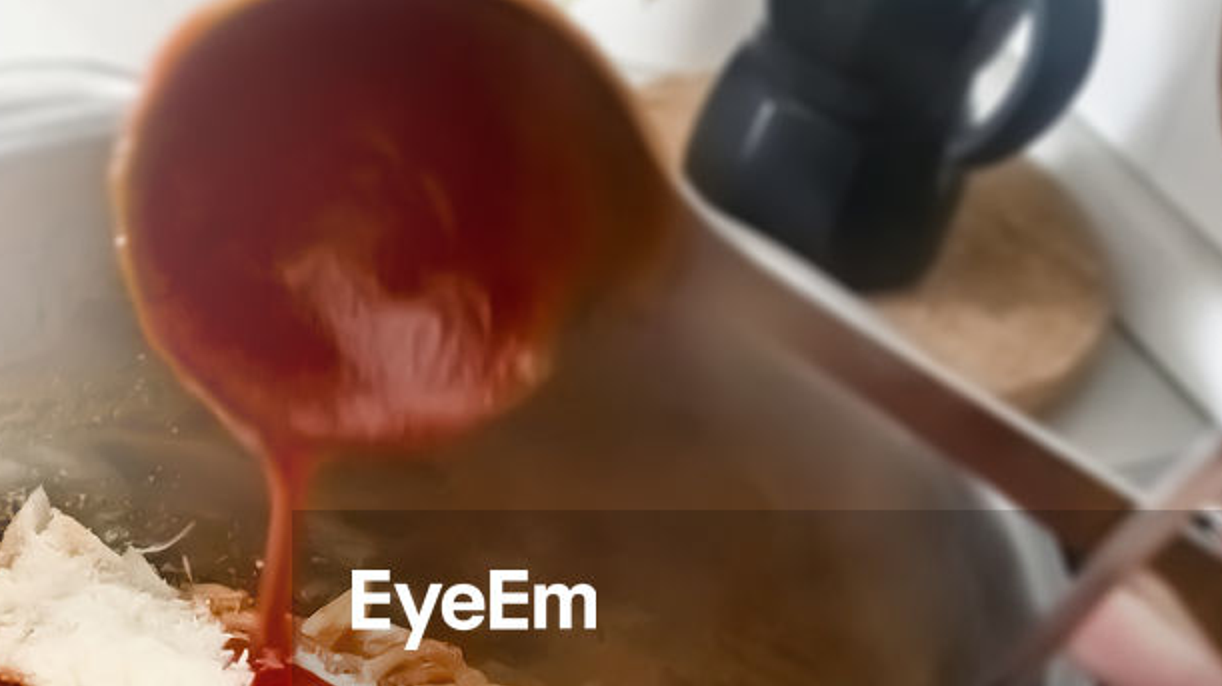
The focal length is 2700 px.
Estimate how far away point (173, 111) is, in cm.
45.3
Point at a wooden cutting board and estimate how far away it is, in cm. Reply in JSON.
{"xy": [979, 277], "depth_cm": 69.7}
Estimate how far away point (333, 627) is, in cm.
59.0
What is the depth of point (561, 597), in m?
0.577
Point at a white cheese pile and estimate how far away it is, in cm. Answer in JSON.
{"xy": [101, 657], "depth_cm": 53.7}
